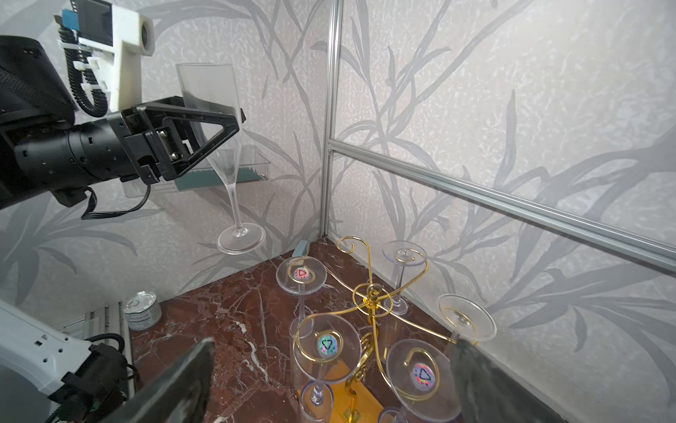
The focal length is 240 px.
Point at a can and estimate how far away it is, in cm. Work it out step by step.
Location: (142, 310)
Opposite edges: (136, 294), (149, 327)
Span in the image = sqrt((149 - 136)^2 + (327 - 294)^2) = 35 px
Actual span: about 9.2 cm
Depth = focal length * actual span / span in the image = 240 * 9.2 / 35 = 63.1 cm
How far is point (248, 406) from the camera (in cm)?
49.6
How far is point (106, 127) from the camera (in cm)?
23.5
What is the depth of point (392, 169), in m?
0.741
